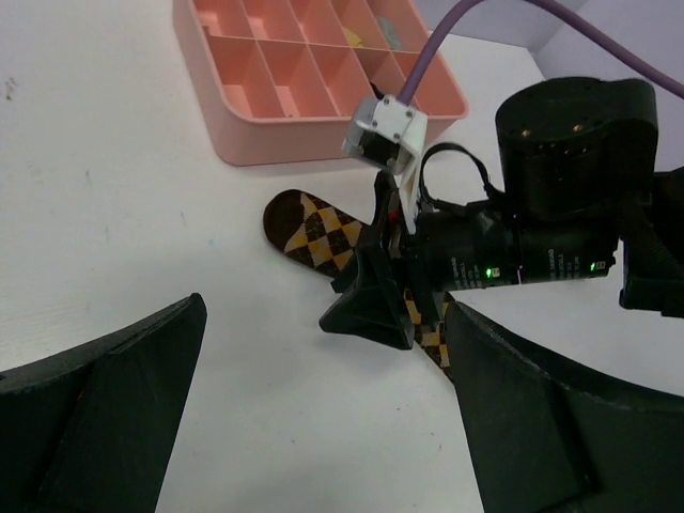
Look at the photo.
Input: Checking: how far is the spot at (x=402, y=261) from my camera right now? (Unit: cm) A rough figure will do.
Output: Somewhere near 26cm.
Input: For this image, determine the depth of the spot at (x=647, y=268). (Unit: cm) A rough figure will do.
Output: Estimated at 21cm.
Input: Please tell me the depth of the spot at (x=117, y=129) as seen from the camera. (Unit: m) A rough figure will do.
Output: Looks like 0.39m.
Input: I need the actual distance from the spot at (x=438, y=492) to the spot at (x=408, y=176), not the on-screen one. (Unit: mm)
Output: Estimated: 303mm.
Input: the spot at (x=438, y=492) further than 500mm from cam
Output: no
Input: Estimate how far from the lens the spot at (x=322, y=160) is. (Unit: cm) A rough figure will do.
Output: 48cm from the camera.
